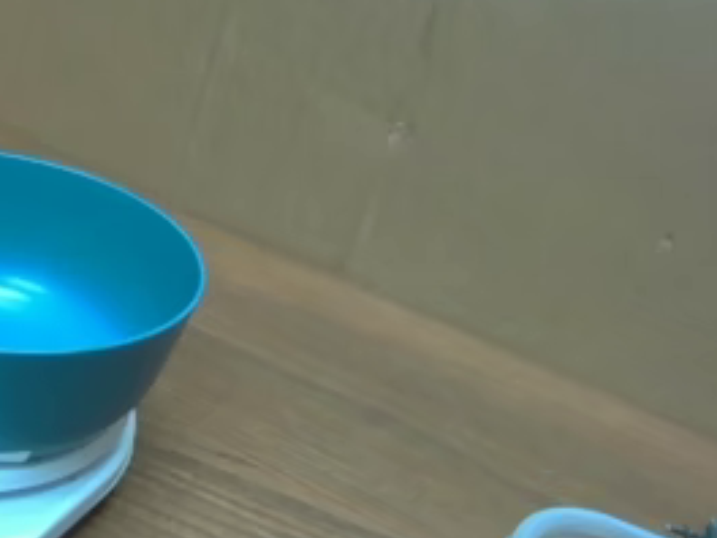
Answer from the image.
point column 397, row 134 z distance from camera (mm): 622
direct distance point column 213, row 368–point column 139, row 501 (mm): 124
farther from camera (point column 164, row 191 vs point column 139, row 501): point column 164, row 191
